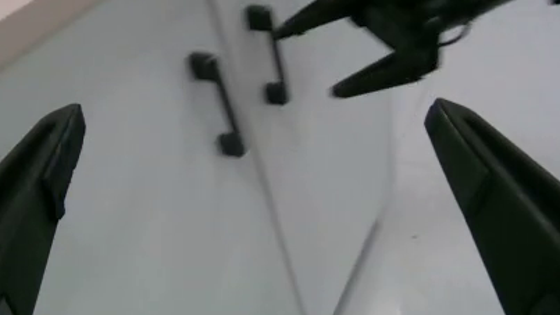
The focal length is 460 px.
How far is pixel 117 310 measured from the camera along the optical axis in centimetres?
31.9

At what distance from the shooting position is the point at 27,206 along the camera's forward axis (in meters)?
0.089

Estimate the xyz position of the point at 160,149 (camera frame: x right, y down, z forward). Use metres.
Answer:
(-0.090, -0.006, 0.331)

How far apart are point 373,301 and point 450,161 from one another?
33.69 inches

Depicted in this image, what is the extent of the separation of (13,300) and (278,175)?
42.9cm

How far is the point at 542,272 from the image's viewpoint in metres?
0.093

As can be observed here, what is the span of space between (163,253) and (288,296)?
26.6 centimetres

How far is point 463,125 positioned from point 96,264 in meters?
0.256

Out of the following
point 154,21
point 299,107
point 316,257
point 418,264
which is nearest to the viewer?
point 154,21

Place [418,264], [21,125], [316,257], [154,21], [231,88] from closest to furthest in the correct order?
1. [21,125]
2. [154,21]
3. [231,88]
4. [316,257]
5. [418,264]

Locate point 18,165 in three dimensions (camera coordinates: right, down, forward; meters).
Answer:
(-0.059, 0.002, 0.096)

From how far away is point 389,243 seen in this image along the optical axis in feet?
3.310

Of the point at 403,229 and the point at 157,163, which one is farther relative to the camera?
the point at 403,229

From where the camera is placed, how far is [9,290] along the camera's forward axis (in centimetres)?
7.9

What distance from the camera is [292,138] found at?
1.725 ft

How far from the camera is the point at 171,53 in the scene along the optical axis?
32.4 cm

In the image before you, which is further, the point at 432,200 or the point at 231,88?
the point at 432,200

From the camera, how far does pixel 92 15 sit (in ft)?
0.830

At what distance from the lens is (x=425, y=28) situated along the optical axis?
14.15 inches

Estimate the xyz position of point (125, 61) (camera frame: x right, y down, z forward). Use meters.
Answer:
(-0.102, -0.063, 0.286)

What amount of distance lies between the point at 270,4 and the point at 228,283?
277 mm

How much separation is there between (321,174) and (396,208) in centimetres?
50.5
